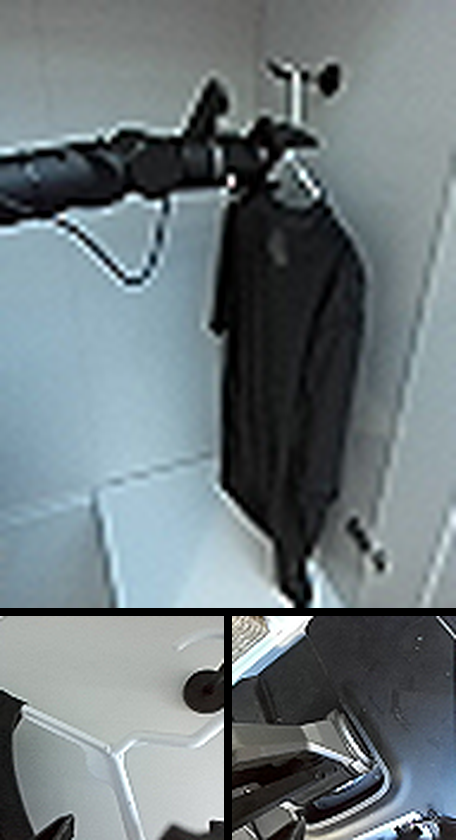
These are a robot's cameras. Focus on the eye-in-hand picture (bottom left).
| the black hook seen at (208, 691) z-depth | 23.5 cm |
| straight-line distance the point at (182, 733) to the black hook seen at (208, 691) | 5.3 cm |
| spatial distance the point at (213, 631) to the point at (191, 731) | 11.6 cm |
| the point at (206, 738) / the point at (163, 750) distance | 4.6 cm |
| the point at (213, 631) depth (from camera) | 24.9 cm |
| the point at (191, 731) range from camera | 23.9 cm |
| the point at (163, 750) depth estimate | 24.4 cm |
